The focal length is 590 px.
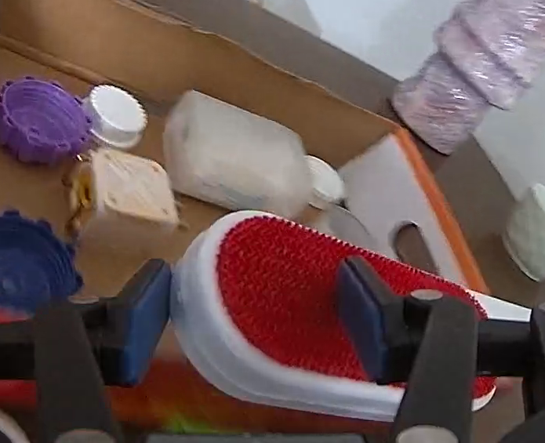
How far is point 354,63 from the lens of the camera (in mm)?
728

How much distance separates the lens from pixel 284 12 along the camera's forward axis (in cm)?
136.3

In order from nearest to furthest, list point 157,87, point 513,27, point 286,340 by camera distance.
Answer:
point 286,340 → point 157,87 → point 513,27

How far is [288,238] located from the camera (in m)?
0.162

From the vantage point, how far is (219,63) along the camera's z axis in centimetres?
36.2

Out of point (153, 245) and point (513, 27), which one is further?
point (513, 27)

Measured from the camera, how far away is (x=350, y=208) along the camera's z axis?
451 mm

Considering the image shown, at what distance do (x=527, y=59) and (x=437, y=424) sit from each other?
63.4cm

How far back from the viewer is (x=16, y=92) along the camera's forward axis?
10.91 inches

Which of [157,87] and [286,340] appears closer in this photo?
[286,340]

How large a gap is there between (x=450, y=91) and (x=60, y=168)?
501 millimetres

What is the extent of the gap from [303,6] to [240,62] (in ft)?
3.458

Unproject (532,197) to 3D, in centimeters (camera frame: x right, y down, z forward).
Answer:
(29.1, -1.9, 61.3)

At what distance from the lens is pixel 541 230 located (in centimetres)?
59.5

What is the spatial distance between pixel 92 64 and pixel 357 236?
0.678 feet

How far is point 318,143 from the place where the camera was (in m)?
0.439

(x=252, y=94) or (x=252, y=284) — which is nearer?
(x=252, y=284)

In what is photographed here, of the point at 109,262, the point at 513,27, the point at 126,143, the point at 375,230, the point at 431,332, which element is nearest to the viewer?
the point at 431,332

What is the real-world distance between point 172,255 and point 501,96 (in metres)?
0.486

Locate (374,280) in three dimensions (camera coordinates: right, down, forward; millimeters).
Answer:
(23, 14, 131)

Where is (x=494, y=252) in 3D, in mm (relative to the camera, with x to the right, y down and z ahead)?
(241, 40, 610)

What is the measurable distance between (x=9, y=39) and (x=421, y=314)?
305mm

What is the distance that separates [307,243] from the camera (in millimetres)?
164
